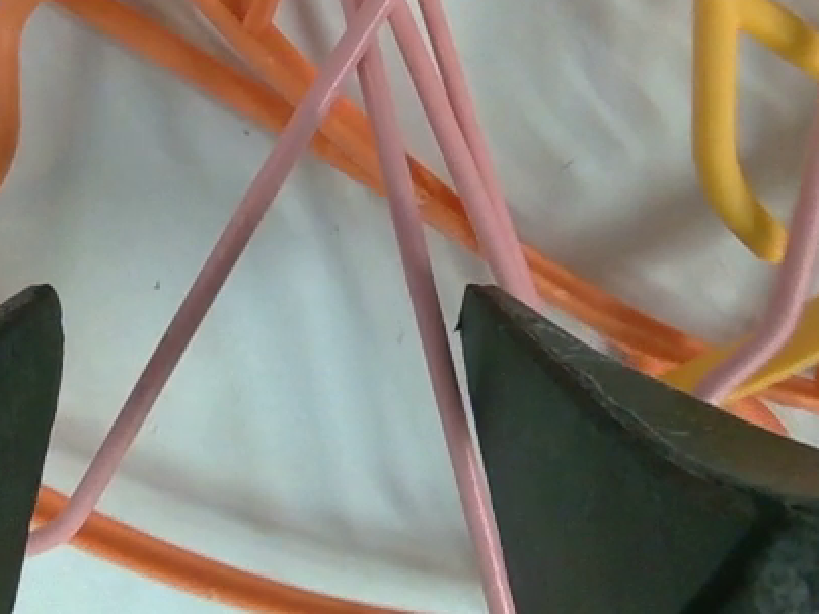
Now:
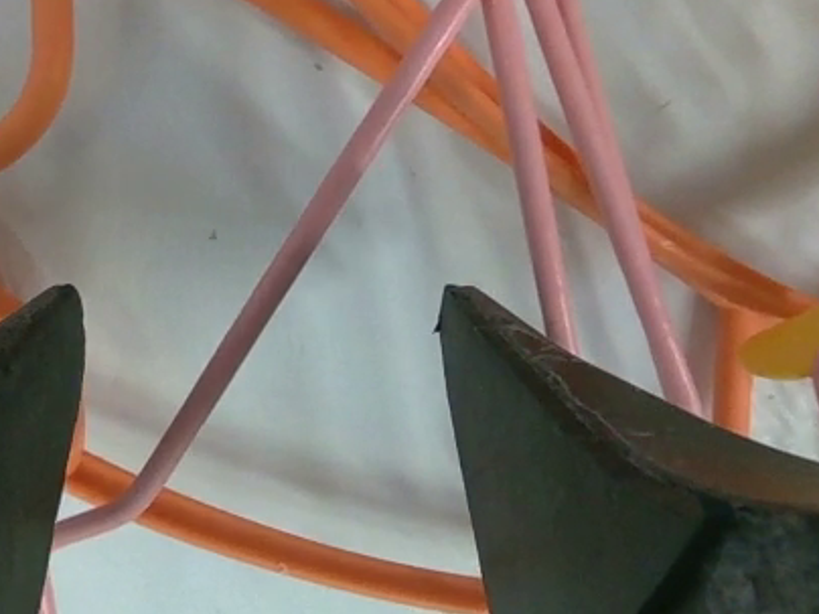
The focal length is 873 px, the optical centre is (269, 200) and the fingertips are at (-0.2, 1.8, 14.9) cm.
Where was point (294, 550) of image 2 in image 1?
[238, 582]
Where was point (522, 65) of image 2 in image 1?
[392, 115]
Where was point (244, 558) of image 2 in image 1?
[191, 589]
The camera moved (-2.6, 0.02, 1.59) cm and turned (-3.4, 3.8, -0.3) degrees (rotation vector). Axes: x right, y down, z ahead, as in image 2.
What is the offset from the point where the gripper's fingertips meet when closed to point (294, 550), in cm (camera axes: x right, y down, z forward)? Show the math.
In image 1: (238, 582)
Lens distortion: small
With the camera's turn undone = (238, 582) rotated by (3.4, -3.8, 0.3) degrees = (179, 523)
Disparity in x = 179 - 294 = -115 px
Pixels from centre = 179 - 269 = -90 px
Depth = (focal length * move right - pixels from centre * move ahead) / disparity = (873 * (-2.6) - (-90) * 1.59) / (-115) = (-2269.8 - (-143.1)) / (-115) = -2126.7 / (-115) = 18.5 cm
Right of the camera = (x - centre x) * depth / focal length = (294 - 269) * 18.5 / 873 = 0.5 cm
Down from the camera = (y - centre y) * depth / focal length = (550 - 200) * 18.5 / 873 = 7.4 cm
Offset = (right, down, depth) - fingertips = (0.5, 7.4, 18.5) - (-0.2, 1.8, 14.9) = (0.7, 5.6, 3.6) cm
Would closing now pinch that exact spot? no
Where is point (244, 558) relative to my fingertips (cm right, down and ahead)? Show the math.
In image 1: (191, 589)
Lens distortion: small
With the camera's turn undone = (191, 589) rotated by (3.4, -3.8, 0.3) degrees = (133, 531)
Disparity in x = 133 - 244 = -111 px
Pixels from centre = 133 - 269 = -136 px
Depth = (focal length * move right - pixels from centre * move ahead) / disparity = (873 * (-2.6) - (-136) * 1.59) / (-111) = (-2269.8 - (-216.24)) / (-111) = -2053.56 / (-111) = 18.5 cm
Right of the camera = (x - centre x) * depth / focal length = (244 - 269) * 18.5 / 873 = -0.5 cm
Down from the camera = (y - centre y) * depth / focal length = (558 - 200) * 18.5 / 873 = 7.6 cm
Offset = (right, down, depth) - fingertips = (-0.5, 7.6, 18.5) - (-0.2, 1.8, 14.9) = (-0.3, 5.8, 3.6) cm
Would closing now pinch that exact spot? no
